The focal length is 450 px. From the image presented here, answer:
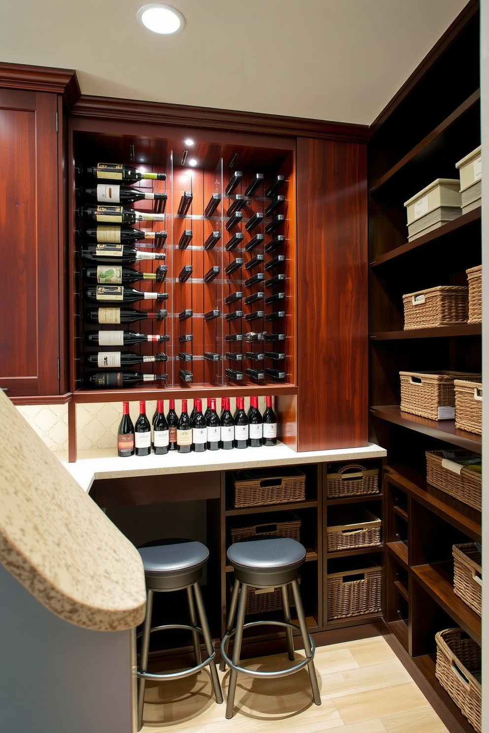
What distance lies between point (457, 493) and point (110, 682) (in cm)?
179

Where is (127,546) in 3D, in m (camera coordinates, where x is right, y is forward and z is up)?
(-0.14, 0.53, -0.21)

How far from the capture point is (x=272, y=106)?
7.01 feet

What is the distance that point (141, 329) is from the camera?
2.44 metres

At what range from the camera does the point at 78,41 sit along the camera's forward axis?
5.47 ft

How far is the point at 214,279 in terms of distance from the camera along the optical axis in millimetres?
2480

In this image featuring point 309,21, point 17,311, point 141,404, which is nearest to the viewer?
point 309,21

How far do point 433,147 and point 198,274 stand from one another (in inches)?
50.8

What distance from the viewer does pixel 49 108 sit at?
1904 mm

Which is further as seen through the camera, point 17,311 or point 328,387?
point 328,387

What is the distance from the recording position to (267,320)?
2.60 metres

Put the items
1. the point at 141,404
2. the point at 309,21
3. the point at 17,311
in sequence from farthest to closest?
the point at 141,404 → the point at 17,311 → the point at 309,21

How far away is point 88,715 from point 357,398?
2103mm

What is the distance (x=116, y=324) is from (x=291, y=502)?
4.26 ft

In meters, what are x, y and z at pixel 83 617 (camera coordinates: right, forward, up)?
(-0.12, 0.34, -0.19)

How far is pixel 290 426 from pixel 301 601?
831 millimetres

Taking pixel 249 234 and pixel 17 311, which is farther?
pixel 249 234

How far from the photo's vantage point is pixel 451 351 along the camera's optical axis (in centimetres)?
238

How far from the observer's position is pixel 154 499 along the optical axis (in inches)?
81.6

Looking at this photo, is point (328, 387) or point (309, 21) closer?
point (309, 21)

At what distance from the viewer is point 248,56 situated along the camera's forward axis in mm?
1766

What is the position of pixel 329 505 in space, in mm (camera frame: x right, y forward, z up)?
(436, 2312, -715)

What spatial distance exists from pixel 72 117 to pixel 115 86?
0.25 meters
